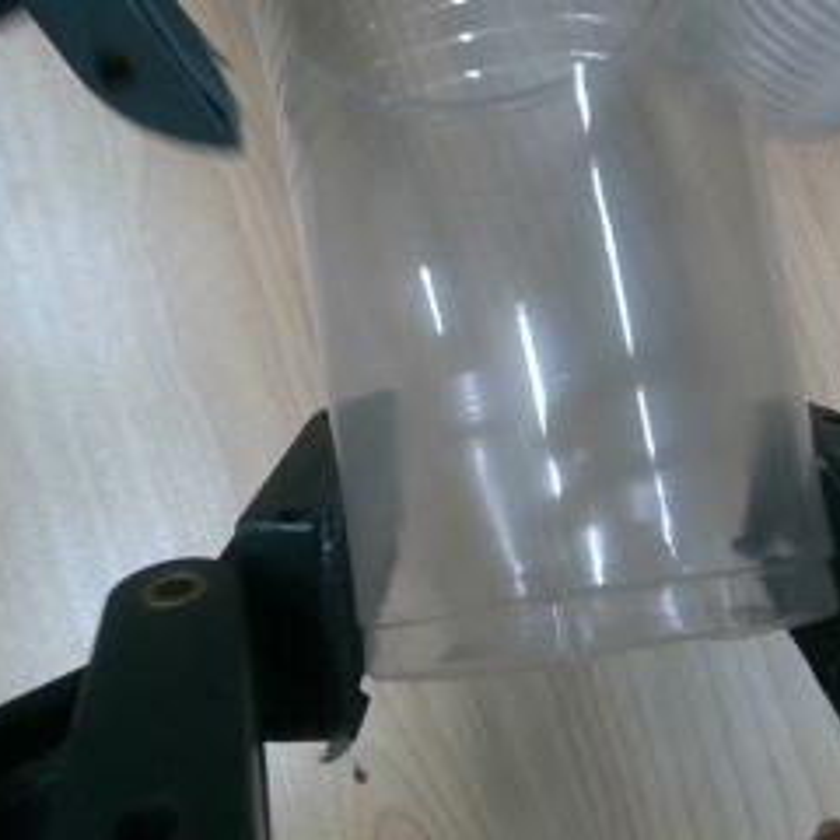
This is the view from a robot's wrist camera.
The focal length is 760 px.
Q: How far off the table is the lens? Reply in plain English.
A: The camera is at 19 cm.
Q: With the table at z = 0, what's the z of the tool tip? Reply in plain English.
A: The tips are 8 cm up.
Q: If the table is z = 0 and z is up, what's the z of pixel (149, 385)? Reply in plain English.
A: It's 0 cm up.
